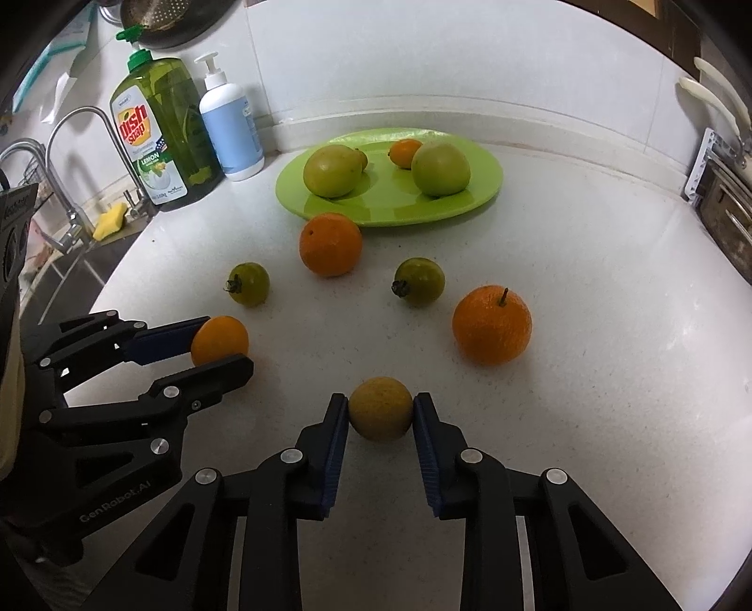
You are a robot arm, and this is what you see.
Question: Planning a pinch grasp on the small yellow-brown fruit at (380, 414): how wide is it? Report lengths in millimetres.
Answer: about 25 millimeters

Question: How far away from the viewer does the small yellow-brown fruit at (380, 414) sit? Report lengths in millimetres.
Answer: about 106 millimeters

